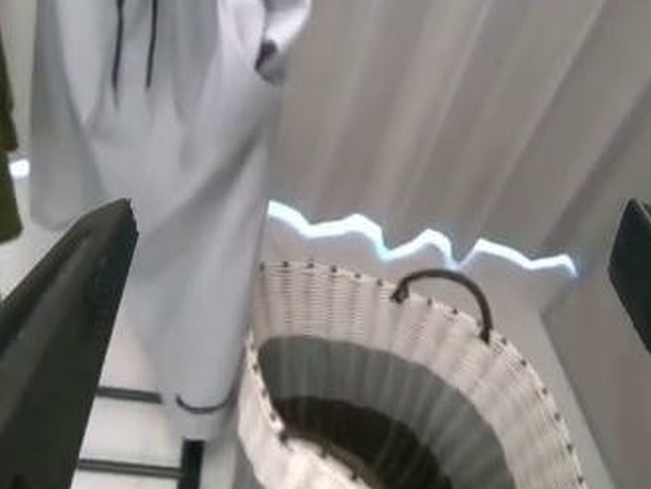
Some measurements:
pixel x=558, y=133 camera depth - 150 centimeters.
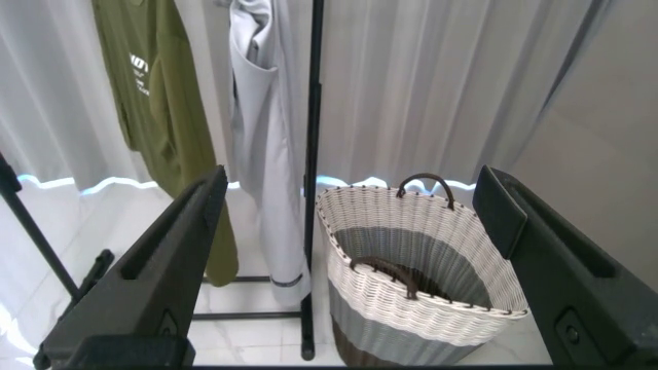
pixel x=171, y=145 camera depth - 58 centimeters.
